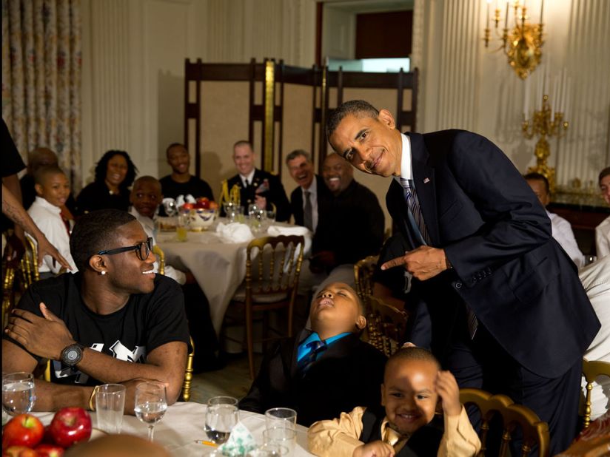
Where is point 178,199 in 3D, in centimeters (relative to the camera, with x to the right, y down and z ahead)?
(-94, -22, 561)

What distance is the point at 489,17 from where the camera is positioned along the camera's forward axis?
7029 mm

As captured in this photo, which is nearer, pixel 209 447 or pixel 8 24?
pixel 209 447

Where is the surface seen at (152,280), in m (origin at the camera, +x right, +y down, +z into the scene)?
(-0.47, 0.16, 2.32)

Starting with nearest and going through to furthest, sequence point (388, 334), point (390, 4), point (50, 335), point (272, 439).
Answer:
1. point (272, 439)
2. point (50, 335)
3. point (388, 334)
4. point (390, 4)

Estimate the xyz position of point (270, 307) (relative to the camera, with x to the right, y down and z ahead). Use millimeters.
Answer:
(-221, 512, 4831)

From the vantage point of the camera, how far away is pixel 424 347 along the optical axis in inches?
92.1

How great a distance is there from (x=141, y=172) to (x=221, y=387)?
475 centimetres

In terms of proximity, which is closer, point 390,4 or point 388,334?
point 388,334

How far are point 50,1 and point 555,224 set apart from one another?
222 inches

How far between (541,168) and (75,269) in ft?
13.9

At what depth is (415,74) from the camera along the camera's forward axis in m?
7.43

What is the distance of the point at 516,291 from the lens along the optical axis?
2.11 meters

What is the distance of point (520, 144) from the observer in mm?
7025

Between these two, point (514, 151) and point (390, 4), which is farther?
point (390, 4)

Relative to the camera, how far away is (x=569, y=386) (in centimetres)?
215

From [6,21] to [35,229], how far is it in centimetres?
464

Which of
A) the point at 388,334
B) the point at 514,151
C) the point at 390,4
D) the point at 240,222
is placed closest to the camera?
the point at 388,334

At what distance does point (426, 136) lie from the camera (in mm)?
2237

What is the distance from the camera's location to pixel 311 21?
8.58m

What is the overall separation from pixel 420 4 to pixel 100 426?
6619 mm

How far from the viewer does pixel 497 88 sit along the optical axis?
7.15 meters

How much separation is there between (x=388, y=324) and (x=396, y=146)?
0.86m
